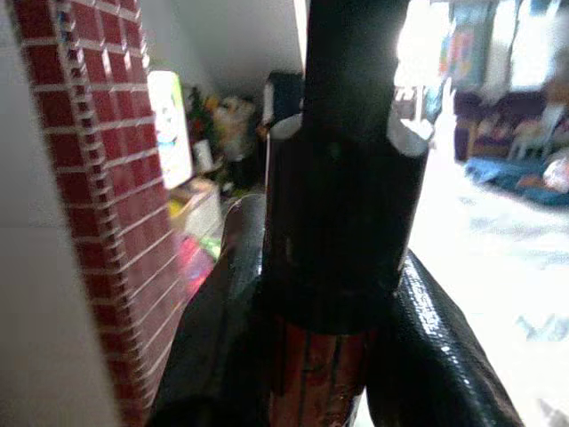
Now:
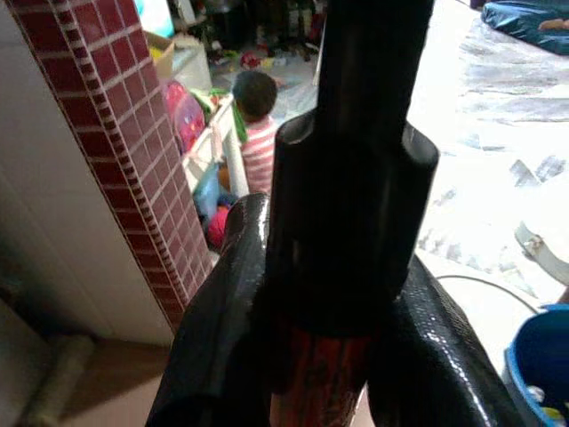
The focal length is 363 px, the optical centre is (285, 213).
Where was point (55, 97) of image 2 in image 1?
[81, 272]
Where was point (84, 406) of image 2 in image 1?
out of view
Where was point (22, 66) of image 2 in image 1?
[59, 245]
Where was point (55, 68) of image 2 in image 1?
[87, 249]
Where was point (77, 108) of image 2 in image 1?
[99, 282]
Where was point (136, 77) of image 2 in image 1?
[157, 249]
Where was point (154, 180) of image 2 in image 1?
[158, 346]
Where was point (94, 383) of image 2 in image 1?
out of view
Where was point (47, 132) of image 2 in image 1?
[65, 300]
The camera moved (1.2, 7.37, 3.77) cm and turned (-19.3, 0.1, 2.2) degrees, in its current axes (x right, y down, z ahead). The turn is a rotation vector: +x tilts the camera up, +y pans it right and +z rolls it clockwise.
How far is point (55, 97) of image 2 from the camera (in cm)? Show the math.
Same point in image 1: (81, 272)
Lens distortion: small
Corrected for the turn = (81, 272) rotated by (19.3, -0.1, -2.2) degrees = (80, 156)
Parallax in y = 156 - 97 = 59 px
Pixels from centre = 156 - 213 = -57 px
Depth = (focal length · move down - pixels from centre · move ahead) / parallax = (363 · 7.37 - (-57) · 3.77) / 59 = (2675.31 - (-214.89)) / 59 = 2890.2 / 59 = 49.0 cm
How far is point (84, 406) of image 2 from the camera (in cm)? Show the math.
Same point in image 1: out of view, so can't triangulate
Depth ≈ 82.5 cm
